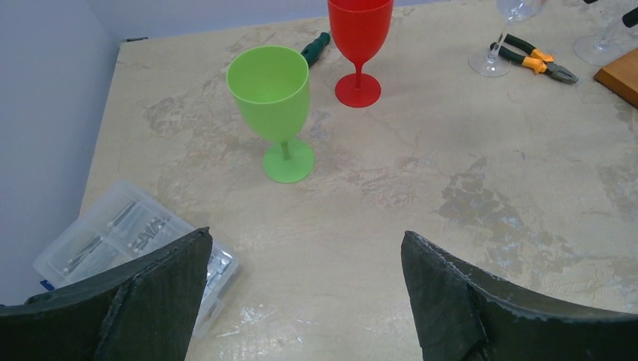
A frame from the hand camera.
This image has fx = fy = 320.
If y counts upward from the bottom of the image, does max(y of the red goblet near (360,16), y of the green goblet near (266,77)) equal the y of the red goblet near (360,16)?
yes
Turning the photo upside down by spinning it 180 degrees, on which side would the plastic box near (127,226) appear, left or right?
right
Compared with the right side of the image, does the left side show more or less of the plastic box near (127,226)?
more
